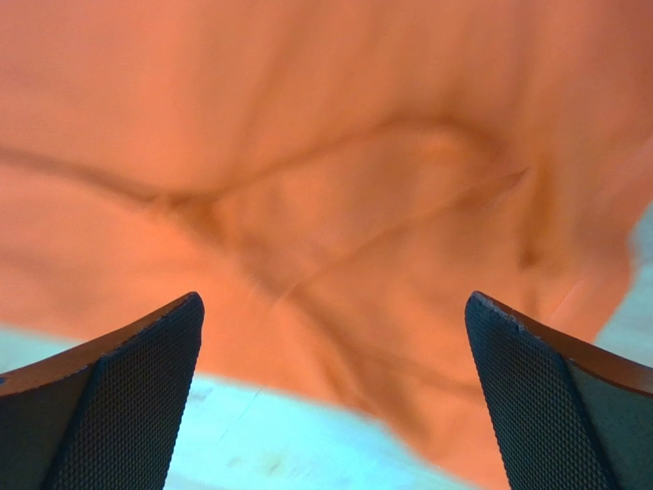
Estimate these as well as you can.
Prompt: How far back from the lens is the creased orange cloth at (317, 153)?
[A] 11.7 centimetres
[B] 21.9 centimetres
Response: [B]

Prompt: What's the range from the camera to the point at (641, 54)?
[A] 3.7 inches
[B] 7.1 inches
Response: [B]

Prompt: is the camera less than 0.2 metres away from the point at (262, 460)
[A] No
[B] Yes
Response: [A]

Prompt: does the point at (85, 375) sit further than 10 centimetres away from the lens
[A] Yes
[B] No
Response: [B]

